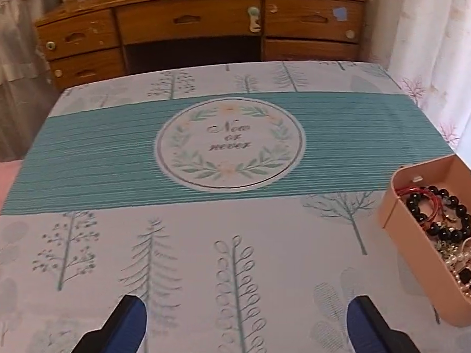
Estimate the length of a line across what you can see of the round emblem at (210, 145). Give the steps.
True span ≈ 20.4 cm
Edge pixels: (155, 145), (304, 145)
Span in the image = 304 - 155 = 149 px
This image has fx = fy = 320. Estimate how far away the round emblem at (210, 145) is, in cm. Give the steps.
Depth = focal length × true span / span in the image = 320 × 20.4 / 149 = 43.8 cm
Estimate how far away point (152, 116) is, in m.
0.470
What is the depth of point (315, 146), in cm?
41.5
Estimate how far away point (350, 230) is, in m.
0.327
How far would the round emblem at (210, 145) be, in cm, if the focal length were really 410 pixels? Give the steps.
Depth = focal length × true span / span in the image = 410 × 20.4 / 149 = 56.1 cm
